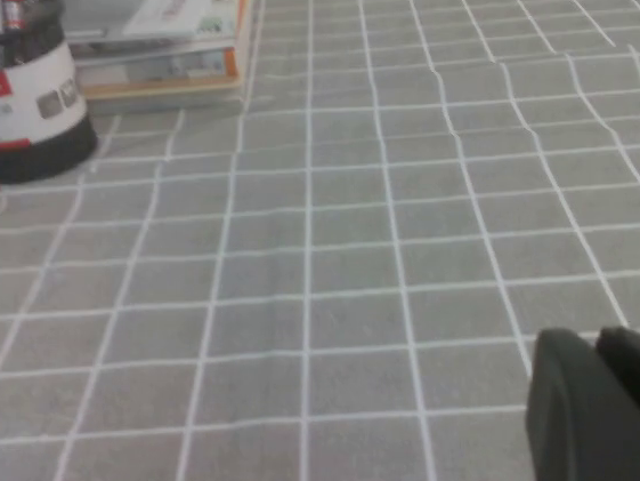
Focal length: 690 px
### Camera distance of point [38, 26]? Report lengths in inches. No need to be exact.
Around 17 in

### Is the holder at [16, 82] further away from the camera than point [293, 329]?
Yes

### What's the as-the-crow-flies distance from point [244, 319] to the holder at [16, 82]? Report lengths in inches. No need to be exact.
Around 9 in

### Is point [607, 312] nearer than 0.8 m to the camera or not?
Yes

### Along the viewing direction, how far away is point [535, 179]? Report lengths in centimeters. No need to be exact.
Around 41 cm

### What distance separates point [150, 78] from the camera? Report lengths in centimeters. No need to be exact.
Around 52 cm

